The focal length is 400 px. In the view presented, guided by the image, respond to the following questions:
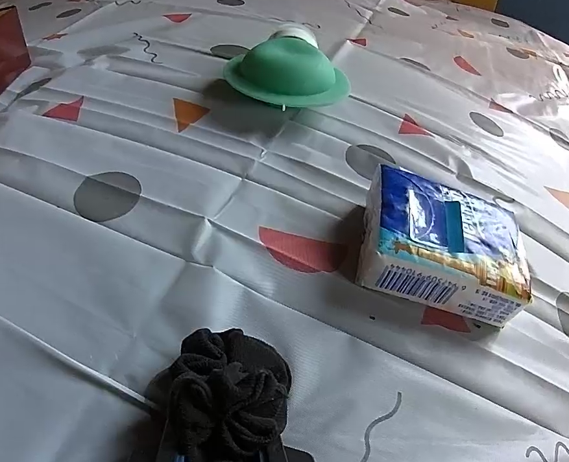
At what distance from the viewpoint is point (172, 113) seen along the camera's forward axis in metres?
0.214

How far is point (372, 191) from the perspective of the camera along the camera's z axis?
0.571ft

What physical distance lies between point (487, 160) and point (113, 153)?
228 millimetres

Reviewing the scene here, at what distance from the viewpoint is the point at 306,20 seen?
0.379 meters

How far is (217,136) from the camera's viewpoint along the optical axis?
0.204 m

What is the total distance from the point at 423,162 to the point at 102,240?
0.177 meters

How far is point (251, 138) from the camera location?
0.679ft

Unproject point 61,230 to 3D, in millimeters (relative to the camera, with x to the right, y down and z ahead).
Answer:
(-92, -3, 148)

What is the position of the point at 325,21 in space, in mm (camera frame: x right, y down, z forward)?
(52, -229, 389)

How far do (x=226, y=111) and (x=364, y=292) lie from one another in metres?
0.130

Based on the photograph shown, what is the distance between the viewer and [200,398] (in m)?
0.092

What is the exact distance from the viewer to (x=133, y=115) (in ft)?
0.682

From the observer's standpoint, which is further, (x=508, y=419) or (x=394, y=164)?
(x=394, y=164)

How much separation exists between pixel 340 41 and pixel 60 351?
329 mm

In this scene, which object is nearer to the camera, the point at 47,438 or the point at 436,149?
the point at 47,438

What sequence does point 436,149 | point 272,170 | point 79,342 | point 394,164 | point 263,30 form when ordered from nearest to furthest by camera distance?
point 79,342 < point 272,170 < point 394,164 < point 436,149 < point 263,30

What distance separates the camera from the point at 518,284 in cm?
14.4

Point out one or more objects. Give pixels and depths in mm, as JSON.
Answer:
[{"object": "blue tissue pack", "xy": [443, 247], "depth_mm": 147}, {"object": "green silicone cap", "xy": [287, 72], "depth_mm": 211}, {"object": "black scrunchie", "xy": [232, 412], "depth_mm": 90}, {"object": "patterned tablecloth", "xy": [93, 282], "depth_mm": 136}]
